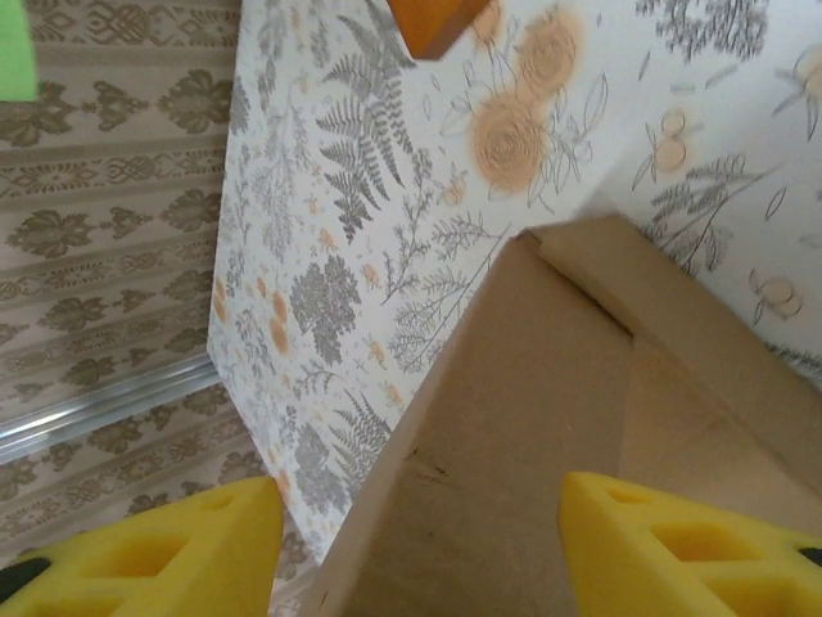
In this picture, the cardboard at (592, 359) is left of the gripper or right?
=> Right.
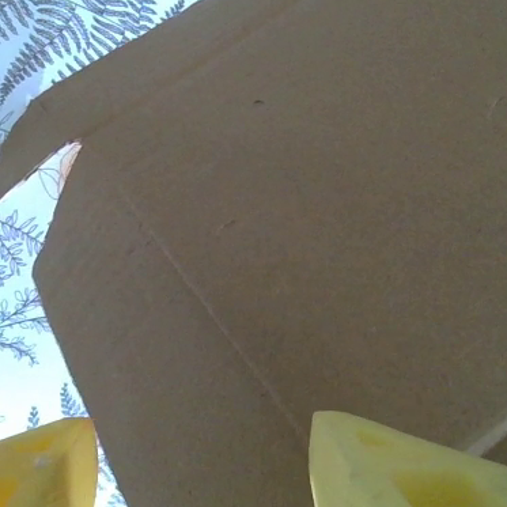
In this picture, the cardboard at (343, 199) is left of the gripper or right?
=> Right.
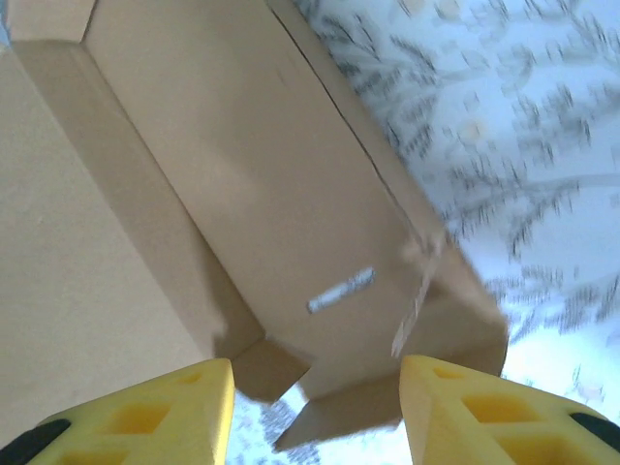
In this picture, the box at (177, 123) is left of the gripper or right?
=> Left.
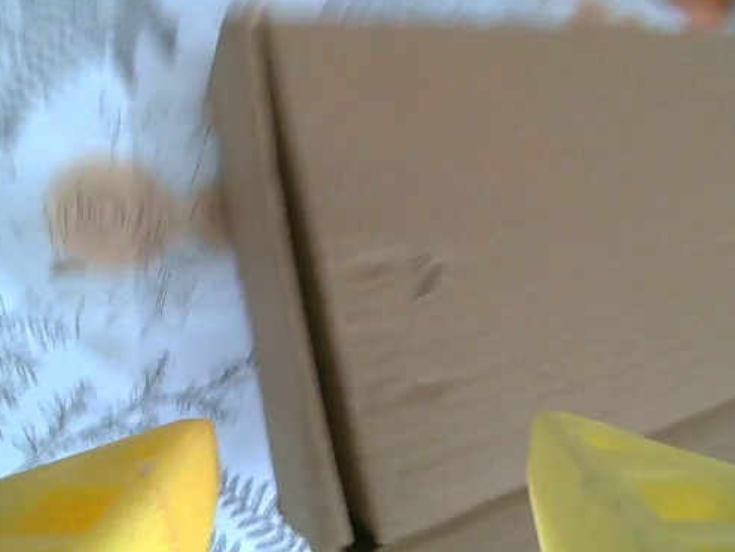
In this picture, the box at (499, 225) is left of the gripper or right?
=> Right.
